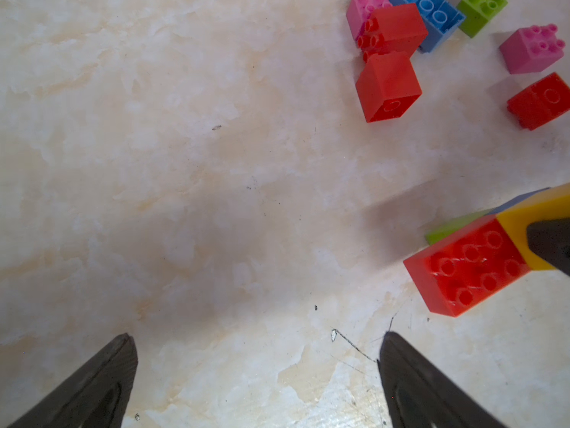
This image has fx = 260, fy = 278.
> Which horizontal and vertical shift centers the end effector on the blue brick at (442, 17)?
a. 6.8 inches left; 4.9 inches down
b. 6.8 inches left; 4.9 inches up
c. 6.8 inches right; 4.9 inches down
d. 6.8 inches right; 4.9 inches up
d. 6.8 inches right; 4.9 inches up
> How far back from the lens is the blue brick at (442, 17)?
a. 9.2 inches
b. 14.0 inches
c. 21.2 inches
a. 9.2 inches
> In the picture from the camera on the wrist, what's the up/down difference between the pink brick at (531, 49) and the gripper's direction line?
a. 4.0 inches up
b. 4.0 inches down
a. 4.0 inches up
> gripper to the pink brick at (531, 49): go left or go right?
a. left
b. right
b. right
